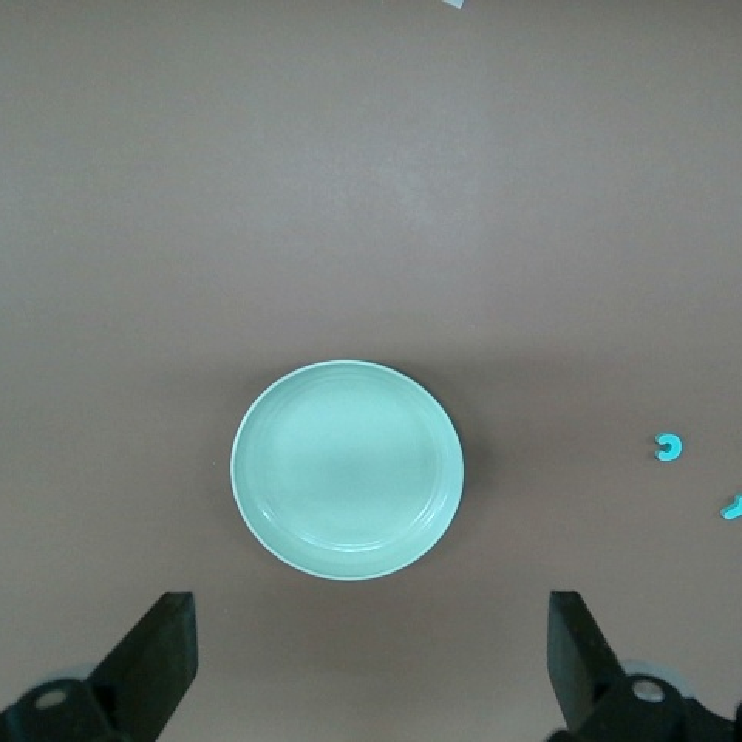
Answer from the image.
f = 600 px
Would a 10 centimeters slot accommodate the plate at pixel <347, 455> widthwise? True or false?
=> false
